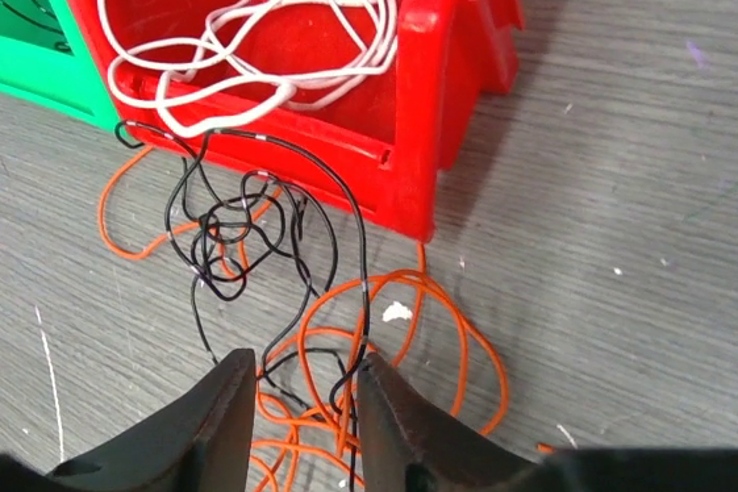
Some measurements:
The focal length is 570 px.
Question: Looking at this photo's reflection in a mirror, which side of the picture is the green bin seen at 20,57 on, left or right?
Answer: Right.

Question: Want the green bin seen at 20,57 closer to the image centre? Push it from which side, left or right?
Answer: Left.

